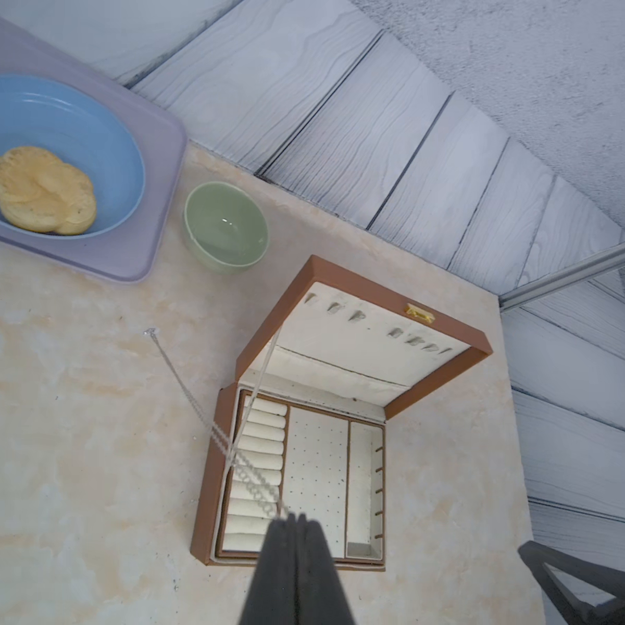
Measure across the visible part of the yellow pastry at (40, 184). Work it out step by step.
Physical size ≈ 8.7 cm
Edges: (31, 231), (48, 151)
Apparent size = √((48 - 31)² + (231 - 151)²) = 82 px
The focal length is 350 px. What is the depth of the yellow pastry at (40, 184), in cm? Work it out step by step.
Distance = focal length × physical size / apparent size = 350 × 8.7 / 82 = 37.1 cm
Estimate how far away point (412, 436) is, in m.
0.58
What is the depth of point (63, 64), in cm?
44.1
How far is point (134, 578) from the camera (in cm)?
34.6
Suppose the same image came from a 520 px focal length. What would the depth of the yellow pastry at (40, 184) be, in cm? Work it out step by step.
Distance = focal length × physical size / apparent size = 520 × 8.7 / 82 = 55.2 cm
